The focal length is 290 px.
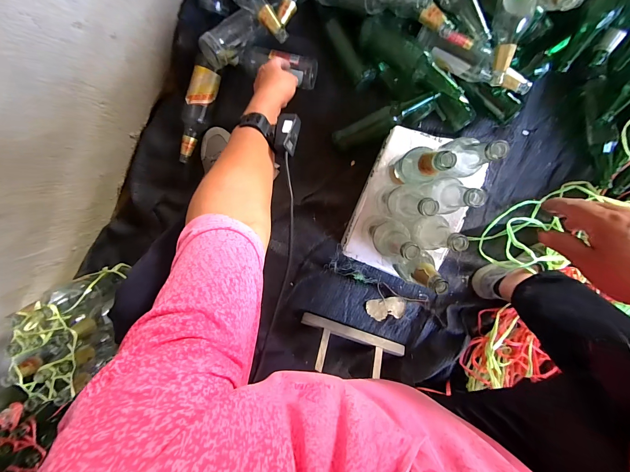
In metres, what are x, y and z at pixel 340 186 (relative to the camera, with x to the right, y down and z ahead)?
(0.069, -0.135, 0.779)

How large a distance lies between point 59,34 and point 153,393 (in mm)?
581

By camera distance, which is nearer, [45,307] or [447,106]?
[45,307]

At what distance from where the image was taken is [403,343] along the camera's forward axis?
821mm

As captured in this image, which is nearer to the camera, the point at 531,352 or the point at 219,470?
the point at 219,470

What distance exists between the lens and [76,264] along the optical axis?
0.743 meters

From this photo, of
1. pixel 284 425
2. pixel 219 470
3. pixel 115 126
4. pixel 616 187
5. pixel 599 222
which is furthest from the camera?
pixel 616 187

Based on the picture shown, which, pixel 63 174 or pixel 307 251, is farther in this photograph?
pixel 307 251

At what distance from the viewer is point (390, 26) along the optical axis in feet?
2.076

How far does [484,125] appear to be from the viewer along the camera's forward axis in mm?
737

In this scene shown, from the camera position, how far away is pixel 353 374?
81.9 cm

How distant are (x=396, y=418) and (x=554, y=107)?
0.849m

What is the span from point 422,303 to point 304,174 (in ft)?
1.576

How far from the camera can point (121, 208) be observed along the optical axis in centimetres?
76.7

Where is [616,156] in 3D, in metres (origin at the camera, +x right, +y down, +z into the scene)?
(0.730, -0.193, 0.701)

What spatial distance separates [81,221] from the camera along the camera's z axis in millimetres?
690

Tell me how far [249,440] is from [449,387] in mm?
804

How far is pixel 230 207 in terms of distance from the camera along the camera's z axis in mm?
334

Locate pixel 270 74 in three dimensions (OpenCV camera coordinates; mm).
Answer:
(-80, -291, 520)

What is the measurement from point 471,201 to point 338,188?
413 millimetres

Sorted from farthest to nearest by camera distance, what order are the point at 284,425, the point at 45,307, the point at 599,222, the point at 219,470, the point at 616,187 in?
the point at 616,187 → the point at 45,307 → the point at 599,222 → the point at 284,425 → the point at 219,470

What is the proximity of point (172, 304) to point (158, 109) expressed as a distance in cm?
67.2

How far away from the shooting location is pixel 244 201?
0.349 metres
